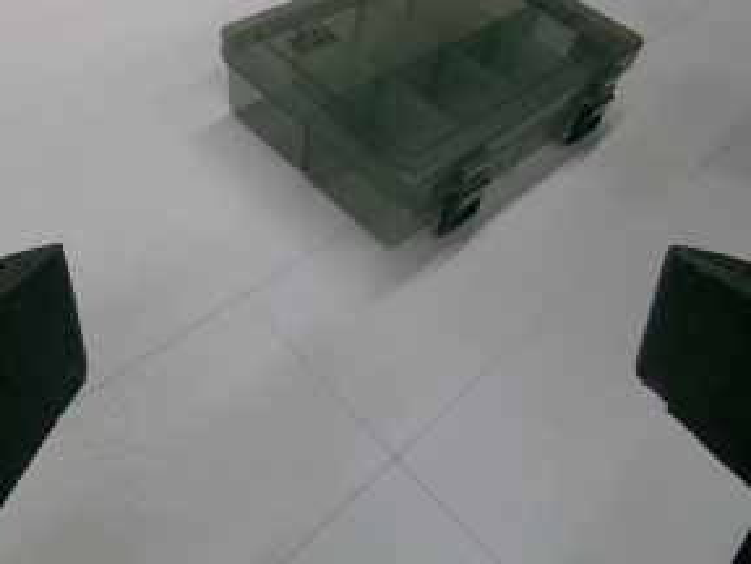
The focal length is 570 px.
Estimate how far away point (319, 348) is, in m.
0.233
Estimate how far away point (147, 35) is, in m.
0.343
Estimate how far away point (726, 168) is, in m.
0.337
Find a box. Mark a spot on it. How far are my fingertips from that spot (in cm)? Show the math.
Where the fingertips would meet: at (348, 289), depth ≈ 10.8 cm
Box: at (405, 95), depth ≈ 26.8 cm
Ahead = object depth − fingertip depth = 26.8 − 10.8 = 16.0 cm
Right of the fingertips ≈ 3.4 cm
Down from the fingertips ≈ -9.9 cm
Straight-line distance = √(ahead² + right² + down²) = √(16.0² + 3.4² + (-9.9)²) = 19.1 cm
